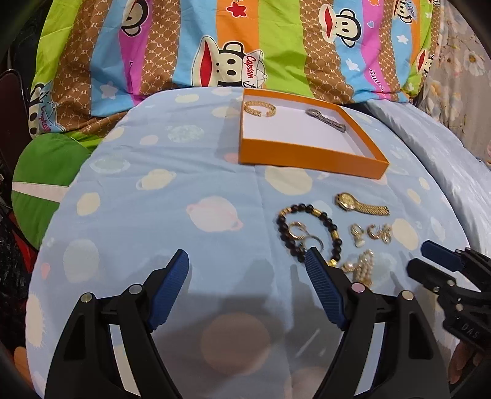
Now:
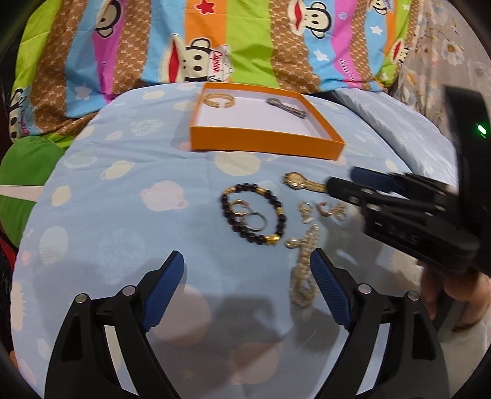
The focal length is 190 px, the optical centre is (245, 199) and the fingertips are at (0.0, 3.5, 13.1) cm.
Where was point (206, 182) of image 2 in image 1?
[259, 200]
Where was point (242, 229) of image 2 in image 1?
[302, 254]
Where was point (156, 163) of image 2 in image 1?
[201, 175]
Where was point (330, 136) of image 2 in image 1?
[373, 154]
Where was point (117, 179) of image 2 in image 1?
[156, 190]
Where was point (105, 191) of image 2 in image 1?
[143, 203]
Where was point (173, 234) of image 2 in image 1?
[228, 259]
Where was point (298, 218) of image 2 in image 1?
[350, 241]
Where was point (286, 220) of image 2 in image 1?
[341, 244]
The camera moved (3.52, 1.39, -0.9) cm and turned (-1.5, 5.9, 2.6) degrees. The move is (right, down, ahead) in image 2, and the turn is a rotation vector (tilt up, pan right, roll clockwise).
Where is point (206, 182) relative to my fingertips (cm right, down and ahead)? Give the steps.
In image 1: (259, 200)
Lens distortion: small
Without the rotation = (259, 200) rotated by (1.5, -5.9, -2.6) degrees = (239, 195)
Parallax in x = 239 - 206 = 33 px
Pixels from centre = 239 - 245 = -6 px
Depth = (focal length * move right - pixels from centre * move ahead) / parallax = (190 * 3.52 - (-6) * (-0.9)) / 33 = (668.8 - 5.4) / 33 = 663.4 / 33 = 20.1 cm
Right of the camera = (x - centre x) * depth / focal length = (206 - 245) * 20.1 / 190 = -4.1 cm
Down from the camera = (y - centre y) * depth / focal length = (182 - 199) * 20.1 / 190 = -1.8 cm
Offset = (right, down, depth) - fingertips = (-4.1, -1.8, 20.1) - (0.0, 3.5, 13.1) = (-4.1, -5.3, 7.0) cm
Between the fingers? no
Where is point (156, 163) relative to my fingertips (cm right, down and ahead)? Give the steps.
In image 1: (201, 175)
Lens distortion: too large to triangulate
Depth ≈ 20.1 cm
Right of the camera ≈ -10.4 cm
Down from the camera ≈ -4.2 cm
Offset = (right, down, depth) - fingertips = (-10.4, -4.2, 20.1) - (0.0, 3.5, 13.1) = (-10.4, -7.7, 7.0) cm
Between the fingers? no
